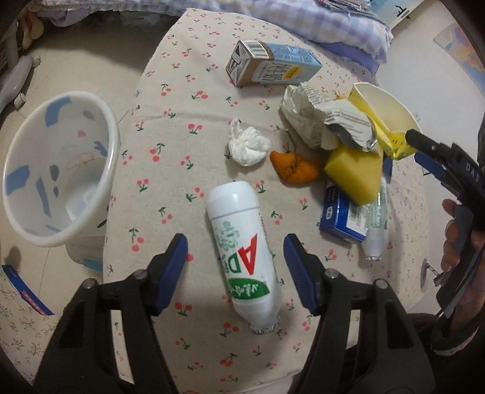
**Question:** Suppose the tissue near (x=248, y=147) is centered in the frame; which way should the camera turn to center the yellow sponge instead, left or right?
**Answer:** right

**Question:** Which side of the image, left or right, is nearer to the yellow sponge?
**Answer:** right

